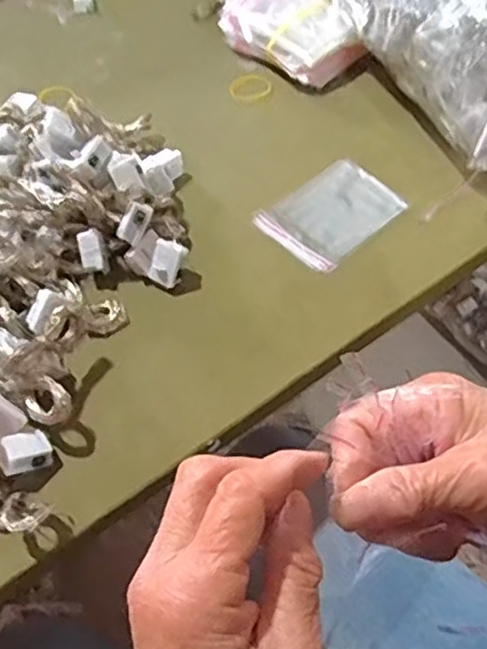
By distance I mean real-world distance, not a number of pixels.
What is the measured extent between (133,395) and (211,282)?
96mm

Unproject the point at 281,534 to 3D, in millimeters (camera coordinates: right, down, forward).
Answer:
(13, 73, 224)

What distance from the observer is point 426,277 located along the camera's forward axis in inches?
17.25

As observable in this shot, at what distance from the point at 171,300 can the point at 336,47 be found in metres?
0.271

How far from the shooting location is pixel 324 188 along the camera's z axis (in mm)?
496

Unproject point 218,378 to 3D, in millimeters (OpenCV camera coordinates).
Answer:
(-15, 35, 411)

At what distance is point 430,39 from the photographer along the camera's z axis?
18.79 inches

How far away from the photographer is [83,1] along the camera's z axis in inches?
26.71

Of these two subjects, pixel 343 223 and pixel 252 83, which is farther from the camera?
pixel 252 83

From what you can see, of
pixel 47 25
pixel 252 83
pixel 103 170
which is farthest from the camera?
pixel 47 25

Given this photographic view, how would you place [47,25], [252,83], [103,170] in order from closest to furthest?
[103,170] < [252,83] < [47,25]

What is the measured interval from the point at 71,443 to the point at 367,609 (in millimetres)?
210

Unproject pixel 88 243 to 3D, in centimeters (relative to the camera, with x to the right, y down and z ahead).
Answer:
(-10.0, -5.0, 45.3)

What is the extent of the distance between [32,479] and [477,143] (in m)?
0.358

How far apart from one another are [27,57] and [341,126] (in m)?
0.298

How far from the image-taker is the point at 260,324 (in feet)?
1.414

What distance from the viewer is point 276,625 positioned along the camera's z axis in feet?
0.666

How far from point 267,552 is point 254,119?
41.3 cm

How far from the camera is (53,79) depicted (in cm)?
62.0

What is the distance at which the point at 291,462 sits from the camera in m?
0.220

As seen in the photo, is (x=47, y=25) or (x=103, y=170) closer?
(x=103, y=170)

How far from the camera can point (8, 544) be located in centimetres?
35.3
